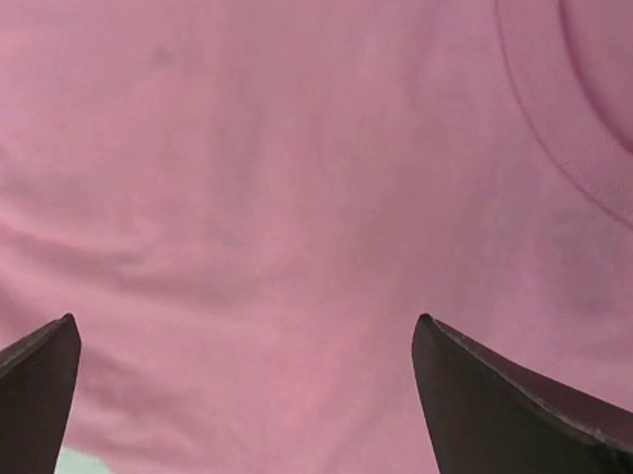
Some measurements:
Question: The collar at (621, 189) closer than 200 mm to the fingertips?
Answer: Yes

